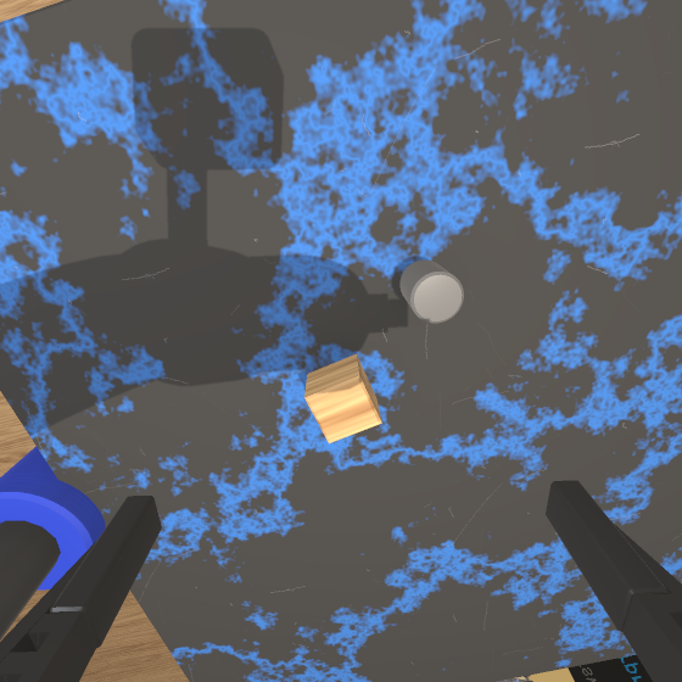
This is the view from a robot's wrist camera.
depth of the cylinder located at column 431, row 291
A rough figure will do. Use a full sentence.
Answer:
The z-distance from the camera to the cylinder located at column 431, row 291 is 20 cm.
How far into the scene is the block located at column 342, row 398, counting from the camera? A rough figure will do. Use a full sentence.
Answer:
The camera is separated from the block located at column 342, row 398 by 23 cm.
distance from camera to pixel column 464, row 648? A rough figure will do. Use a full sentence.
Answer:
Seen from the camera, pixel column 464, row 648 lies at a depth of 36 cm.
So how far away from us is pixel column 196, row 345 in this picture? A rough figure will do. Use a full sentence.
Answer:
The distance between the camera and pixel column 196, row 345 comes out to 25 cm.
